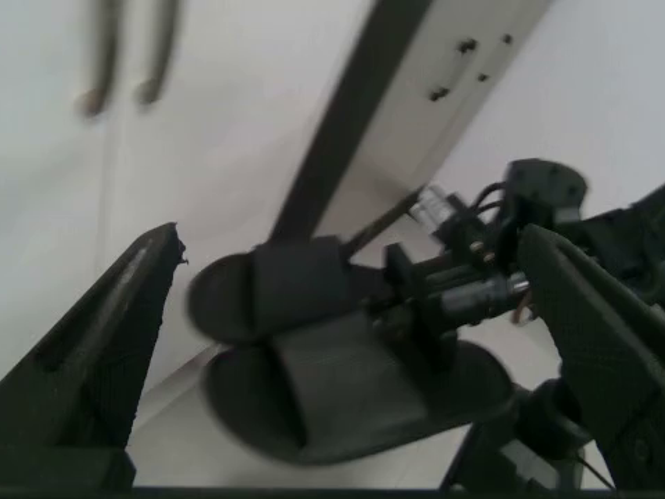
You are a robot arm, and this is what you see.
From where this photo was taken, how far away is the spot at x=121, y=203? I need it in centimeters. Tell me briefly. The distance from the camera to the spot at x=121, y=203 is 34.9 cm.
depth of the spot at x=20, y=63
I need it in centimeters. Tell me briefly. The spot at x=20, y=63 has a depth from the camera of 23.1 cm.
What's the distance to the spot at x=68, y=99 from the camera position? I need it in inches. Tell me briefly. The distance between the lens and the spot at x=68, y=99 is 10.5 in.
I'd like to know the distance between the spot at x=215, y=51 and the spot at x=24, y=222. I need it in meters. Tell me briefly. The 3D distance between the spot at x=215, y=51 and the spot at x=24, y=222 comes to 0.193 m.
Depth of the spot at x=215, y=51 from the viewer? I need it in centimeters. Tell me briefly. From where the picture was taken, the spot at x=215, y=51 is about 35.9 cm away.
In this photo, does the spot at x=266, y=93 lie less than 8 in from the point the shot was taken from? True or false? False.
